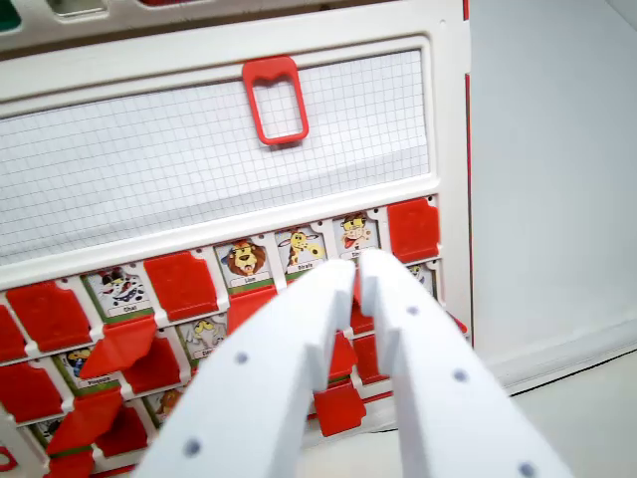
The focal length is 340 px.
Weighing the red clip at [275, 100] against the giraffe card at [302, 248] for camera distance, the nearer is the red clip.
As the crow flies, the giraffe card at [302, 248] to the cow card at [355, 234] is 3.1 centimeters.
The distance from the camera to the game board at [453, 119] is 17.2 centimeters.
Measured from the camera, the farther of the cow card at [355, 234] and point [135, 161] is the cow card at [355, 234].
Measured from the camera, point [300, 189] is 17.2 centimeters away.
The nearer to the camera, of point [464, 192] and point [474, 324], is point [464, 192].
The camera is separated from point [333, 428] by 18.9 centimeters.
The real-world distance between the red clip at [275, 100] and the game board at [453, 119] is approximately 8.8 centimeters.
